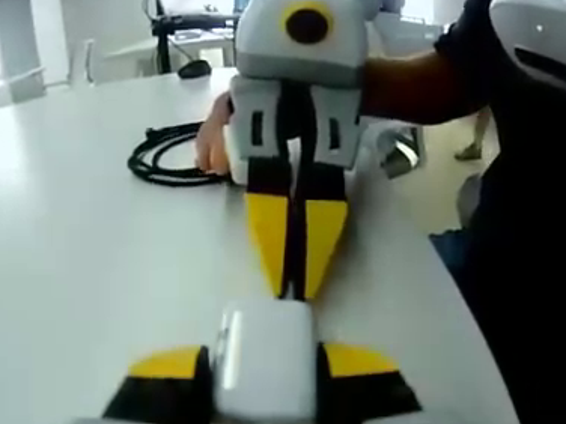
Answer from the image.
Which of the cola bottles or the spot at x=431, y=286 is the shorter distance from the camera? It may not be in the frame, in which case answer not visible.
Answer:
not visible
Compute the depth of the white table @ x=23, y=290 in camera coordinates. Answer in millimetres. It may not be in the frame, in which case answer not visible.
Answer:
About 149 millimetres from the camera.
